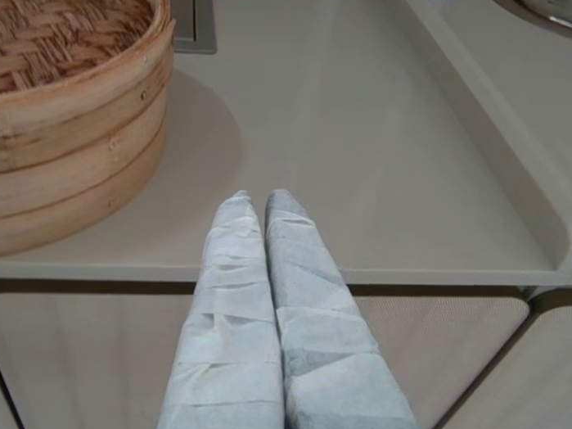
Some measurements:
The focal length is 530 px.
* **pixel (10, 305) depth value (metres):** 0.346
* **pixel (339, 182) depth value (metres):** 0.428
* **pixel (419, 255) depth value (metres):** 0.388
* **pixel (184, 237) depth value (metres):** 0.361
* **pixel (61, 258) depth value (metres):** 0.331
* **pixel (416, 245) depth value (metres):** 0.395
